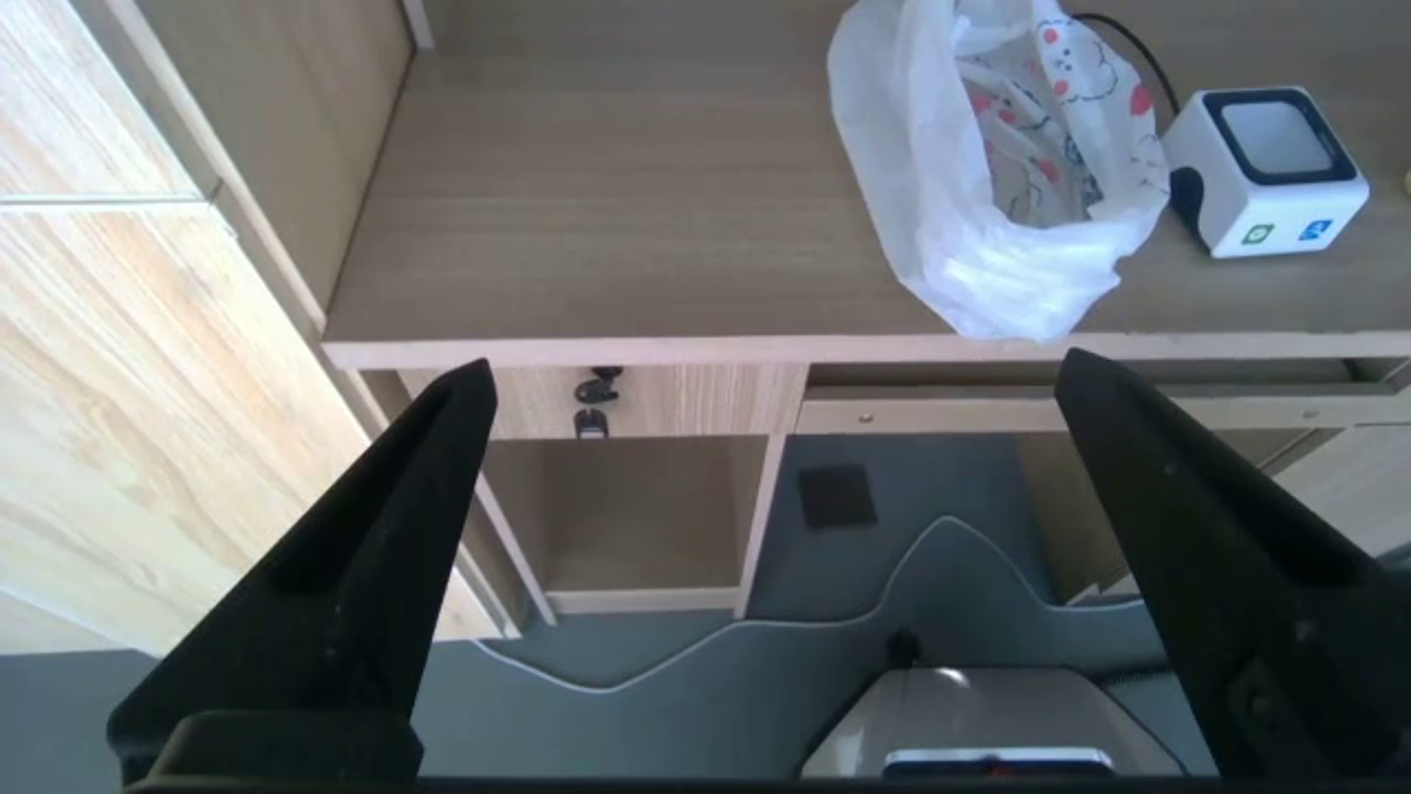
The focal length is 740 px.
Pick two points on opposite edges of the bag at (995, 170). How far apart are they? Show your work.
Real span ~ 20.1 cm
Edges: (856, 170), (1167, 170)
Span in pixels = 1167 - 856 = 311 px
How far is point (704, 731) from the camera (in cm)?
101.8
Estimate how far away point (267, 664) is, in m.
0.073
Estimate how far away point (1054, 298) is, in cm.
43.8
